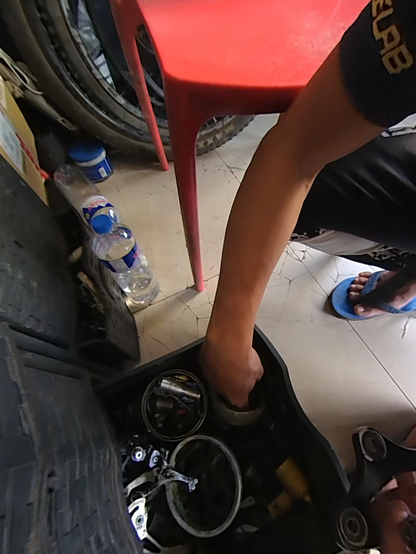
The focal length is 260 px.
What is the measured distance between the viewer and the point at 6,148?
454 millimetres

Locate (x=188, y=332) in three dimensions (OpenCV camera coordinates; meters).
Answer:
(-0.045, 0.129, 0.587)

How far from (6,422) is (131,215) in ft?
2.291

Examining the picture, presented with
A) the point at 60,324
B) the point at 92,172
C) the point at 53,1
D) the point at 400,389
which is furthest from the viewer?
the point at 92,172

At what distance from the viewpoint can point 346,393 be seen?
1.709 feet

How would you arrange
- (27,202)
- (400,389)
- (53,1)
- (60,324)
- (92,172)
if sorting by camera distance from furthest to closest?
1. (92,172)
2. (53,1)
3. (400,389)
4. (27,202)
5. (60,324)

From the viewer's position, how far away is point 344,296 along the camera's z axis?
1.955 ft

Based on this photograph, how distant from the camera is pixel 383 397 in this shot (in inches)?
20.09

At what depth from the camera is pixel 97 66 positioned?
703 millimetres

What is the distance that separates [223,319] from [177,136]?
0.219 meters

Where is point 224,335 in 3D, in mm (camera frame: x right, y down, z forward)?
(19, 69, 302)

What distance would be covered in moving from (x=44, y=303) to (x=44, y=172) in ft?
1.988

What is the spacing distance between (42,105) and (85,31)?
0.729 ft

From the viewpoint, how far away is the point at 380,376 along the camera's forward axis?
1.738 feet

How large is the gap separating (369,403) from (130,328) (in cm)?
51.0

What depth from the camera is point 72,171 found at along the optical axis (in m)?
0.785

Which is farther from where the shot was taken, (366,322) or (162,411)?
(366,322)

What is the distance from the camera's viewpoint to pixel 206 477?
366mm

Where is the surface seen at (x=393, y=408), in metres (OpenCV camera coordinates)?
(0.362, 0.258, 0.499)

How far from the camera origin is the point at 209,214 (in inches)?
29.44

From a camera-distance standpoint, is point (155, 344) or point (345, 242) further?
point (155, 344)

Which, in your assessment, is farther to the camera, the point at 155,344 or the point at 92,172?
the point at 92,172

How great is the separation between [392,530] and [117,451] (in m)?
0.277
